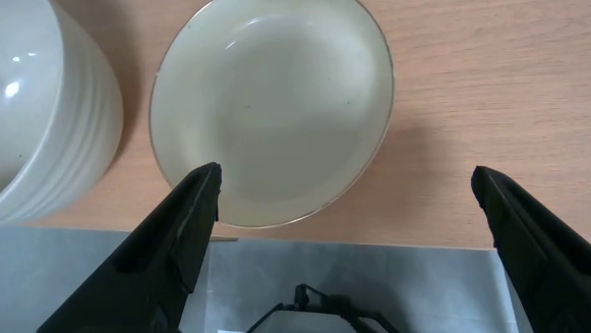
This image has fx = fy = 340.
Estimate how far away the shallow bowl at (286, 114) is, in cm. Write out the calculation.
Real size: about 14.8 cm
Edges: (150, 114), (391, 114)
Apparent size = 391 - 150 = 241 px
Distance from the camera = focal length * real size / apparent size = 340 * 14.8 / 241 = 20.9 cm
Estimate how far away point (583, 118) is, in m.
0.179
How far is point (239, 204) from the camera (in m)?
0.207
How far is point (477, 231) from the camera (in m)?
0.178
